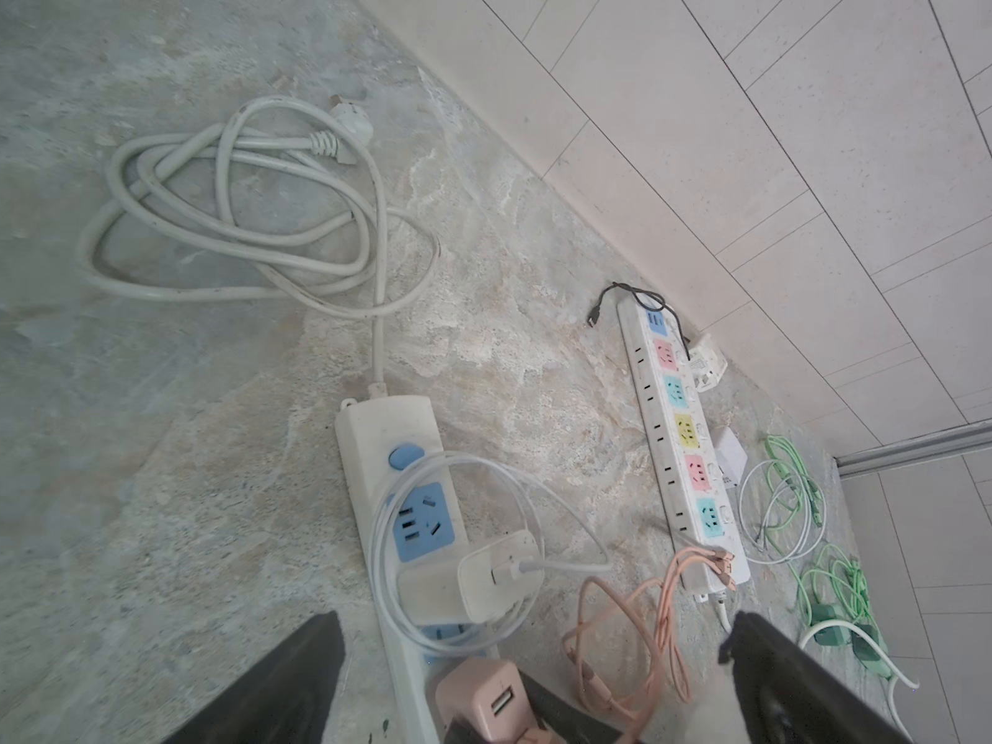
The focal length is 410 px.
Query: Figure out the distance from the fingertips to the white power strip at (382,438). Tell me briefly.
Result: Something like 16.6 centimetres.
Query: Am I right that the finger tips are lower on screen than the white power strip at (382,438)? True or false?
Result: True.
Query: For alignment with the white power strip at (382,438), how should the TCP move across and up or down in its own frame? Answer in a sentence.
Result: You'd move 8.4 centimetres to the left and 3.7 centimetres down.
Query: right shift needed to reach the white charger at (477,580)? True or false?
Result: false
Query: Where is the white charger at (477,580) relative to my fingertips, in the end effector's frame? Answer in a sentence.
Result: In the end effector's frame, the offset from the fingertips to the white charger at (477,580) is 2.4 centimetres to the left, 5.8 centimetres down and 6.4 centimetres forward.
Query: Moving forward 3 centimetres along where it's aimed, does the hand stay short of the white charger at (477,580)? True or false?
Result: true
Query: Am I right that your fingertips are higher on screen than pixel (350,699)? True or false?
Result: True.
